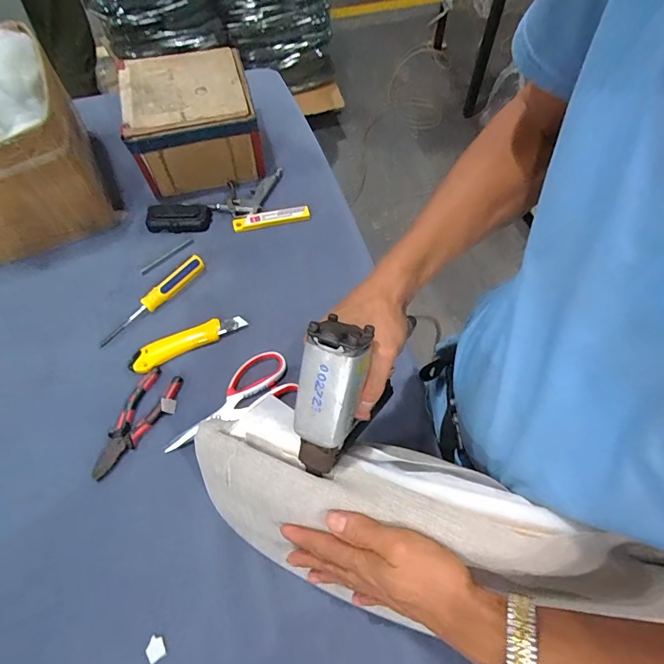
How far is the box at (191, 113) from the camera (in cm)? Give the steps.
Edges: (179, 53), (200, 192)
Real size across the view ≈ 25.9 cm
Size in pixels = sqrt((200 - 179)^2 + (192 - 53)^2) = 141 px
Focal length ≈ 400 px
Depth = focal length * real size / size in pixels = 400 * 25.9 / 141 = 73.5 cm
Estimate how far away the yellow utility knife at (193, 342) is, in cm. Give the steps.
Edges: (128, 366), (240, 316)
Real size across the view ≈ 18.1 cm
Size in pixels = sqrt((240 - 128)^2 + (366 - 316)^2) = 123 px
Depth = focal length * real size / size in pixels = 400 * 18.1 / 123 = 58.9 cm
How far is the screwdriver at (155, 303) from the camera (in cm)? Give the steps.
Edges: (99, 346), (203, 260)
Real size across the view ≈ 20.8 cm
Size in pixels = sqrt((203 - 99)^2 + (346 - 260)^2) = 135 px
Depth = focal length * real size / size in pixels = 400 * 20.8 / 135 = 61.6 cm
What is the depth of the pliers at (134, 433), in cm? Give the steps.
Edges: (160, 370), (93, 479)
Real size across the view ≈ 17.1 cm
Size in pixels = sqrt((160 - 93)^2 + (479 - 370)^2) = 128 px
Depth = focal length * real size / size in pixels = 400 * 17.1 / 128 = 53.4 cm
